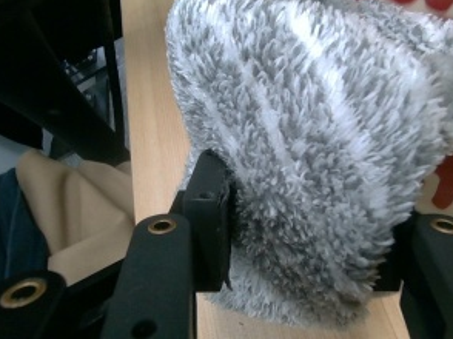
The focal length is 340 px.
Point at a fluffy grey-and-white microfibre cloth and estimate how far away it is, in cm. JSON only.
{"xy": [338, 88], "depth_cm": 7.0}
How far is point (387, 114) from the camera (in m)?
0.07
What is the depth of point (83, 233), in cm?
25.2
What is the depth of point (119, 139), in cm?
43.8
